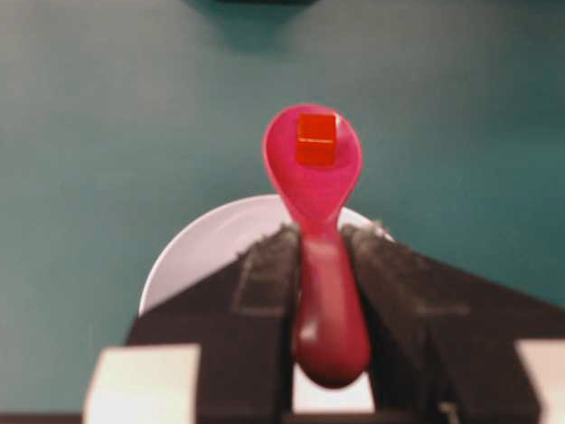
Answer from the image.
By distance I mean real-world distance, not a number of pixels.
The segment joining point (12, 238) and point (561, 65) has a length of 50 cm.
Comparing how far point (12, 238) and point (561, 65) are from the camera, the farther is point (561, 65).
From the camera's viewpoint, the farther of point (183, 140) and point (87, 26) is point (87, 26).
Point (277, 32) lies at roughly 54 cm from the camera.
